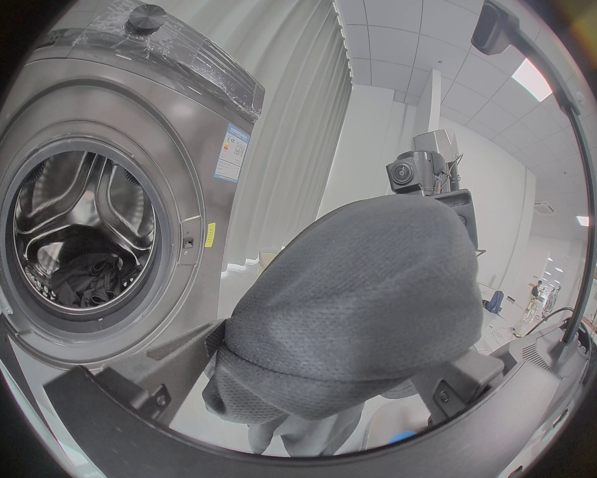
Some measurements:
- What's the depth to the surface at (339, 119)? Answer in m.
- 1.880 meters
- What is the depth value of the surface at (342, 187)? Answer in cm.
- 233.8 centimeters
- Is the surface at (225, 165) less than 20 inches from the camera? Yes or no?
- yes
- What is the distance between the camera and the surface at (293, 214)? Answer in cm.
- 174.1 centimeters
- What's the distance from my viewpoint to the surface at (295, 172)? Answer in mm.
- 1443 millimeters
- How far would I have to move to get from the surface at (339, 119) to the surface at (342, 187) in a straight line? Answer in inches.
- 39.0 inches
